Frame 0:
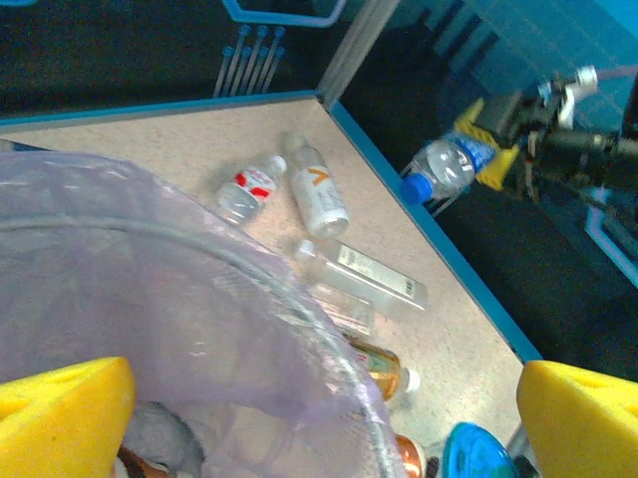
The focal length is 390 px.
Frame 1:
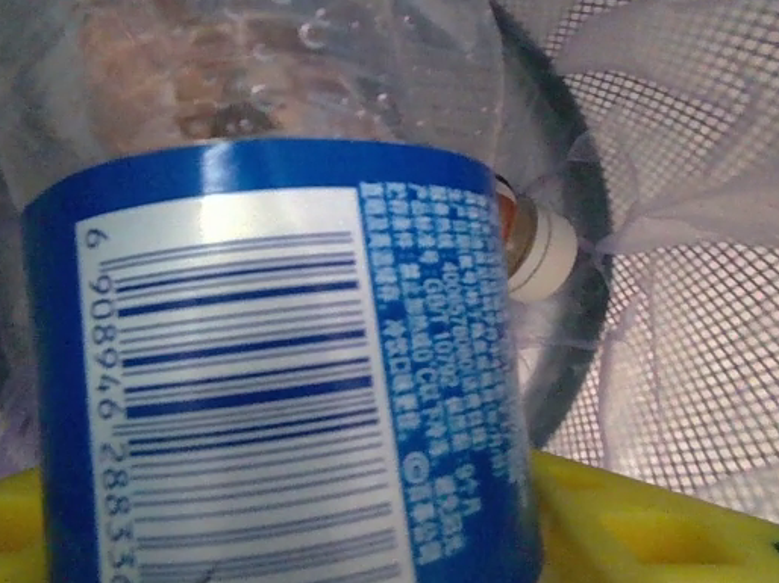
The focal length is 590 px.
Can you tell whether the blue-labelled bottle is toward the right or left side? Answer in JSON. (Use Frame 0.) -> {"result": "right"}
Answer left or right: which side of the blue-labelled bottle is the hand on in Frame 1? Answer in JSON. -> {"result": "right"}
